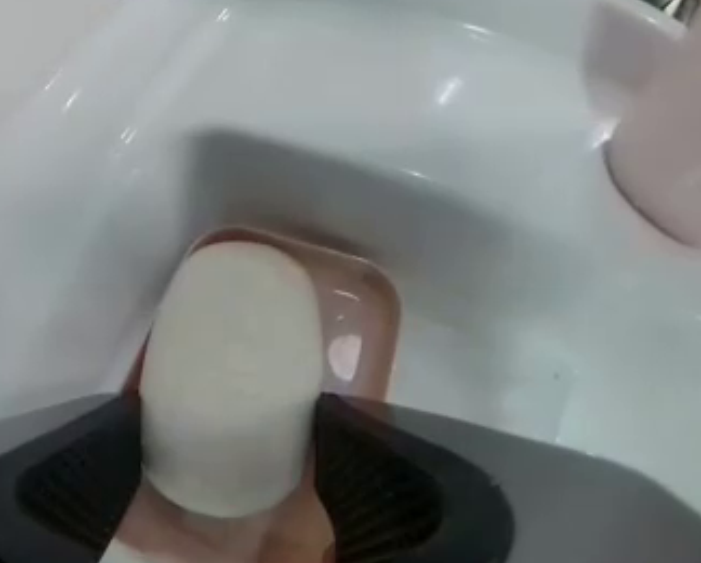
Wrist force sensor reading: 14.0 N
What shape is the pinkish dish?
It is a rectangle with rounded corners.
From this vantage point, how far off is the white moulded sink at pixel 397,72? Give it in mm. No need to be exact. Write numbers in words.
One hundred six millimetres
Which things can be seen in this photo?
A bar of soap, a pinkish soap dish, a white sink, part of a pink object and the gripper's two dark fingers are in view.
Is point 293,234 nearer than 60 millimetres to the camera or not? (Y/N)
N
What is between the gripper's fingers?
A pale, off-white bar of soap is between the fingers.
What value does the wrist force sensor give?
The wrist force sensor reads 14.0 N.
